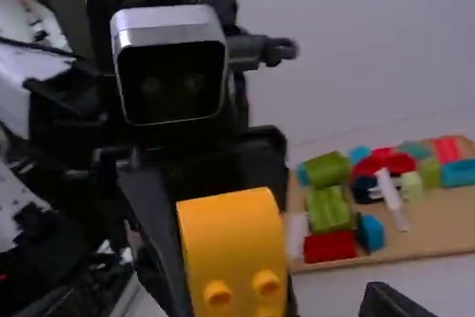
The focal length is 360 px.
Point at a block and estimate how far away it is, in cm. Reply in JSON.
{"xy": [329, 214], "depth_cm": 51.1}
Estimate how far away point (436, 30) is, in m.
0.637
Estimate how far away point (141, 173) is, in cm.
15.9
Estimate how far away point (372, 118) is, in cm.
74.2
